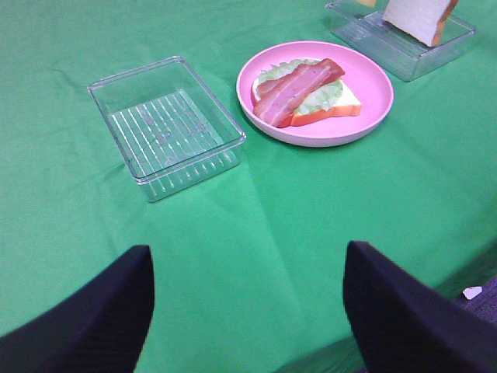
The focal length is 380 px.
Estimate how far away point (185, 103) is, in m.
0.55
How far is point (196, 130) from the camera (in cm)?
51.2
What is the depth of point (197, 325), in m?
0.35
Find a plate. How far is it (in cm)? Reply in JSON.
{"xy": [365, 77], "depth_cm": 55.7}
